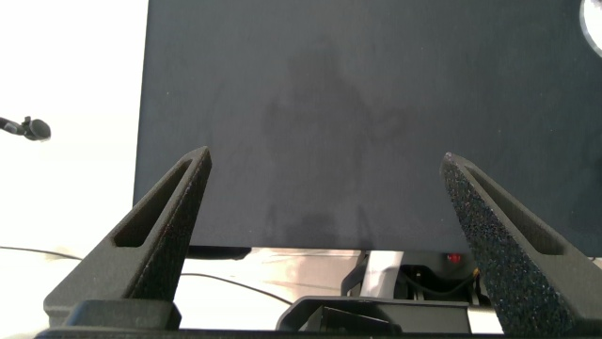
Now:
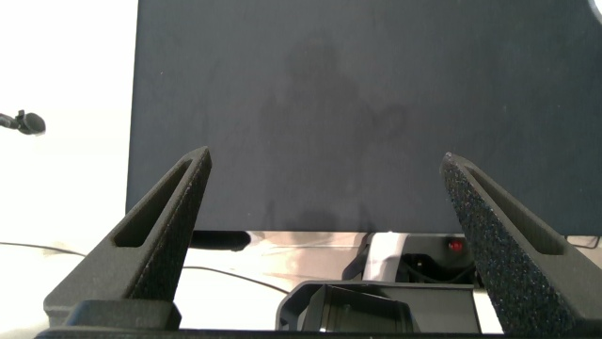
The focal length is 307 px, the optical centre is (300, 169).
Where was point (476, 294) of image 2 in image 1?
[470, 311]
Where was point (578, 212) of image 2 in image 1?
[569, 234]
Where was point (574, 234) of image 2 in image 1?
hidden
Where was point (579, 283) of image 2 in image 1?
on the gripper
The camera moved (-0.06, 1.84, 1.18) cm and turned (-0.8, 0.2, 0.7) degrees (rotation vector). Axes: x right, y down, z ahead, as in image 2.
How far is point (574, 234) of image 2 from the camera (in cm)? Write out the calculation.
In image 1: hidden, so can't triangulate
Estimated depth ≈ 33.3 cm
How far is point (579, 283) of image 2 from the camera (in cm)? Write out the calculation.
In image 1: it moves with the camera, so can't triangulate
Estimated depth ≈ 6.9 cm
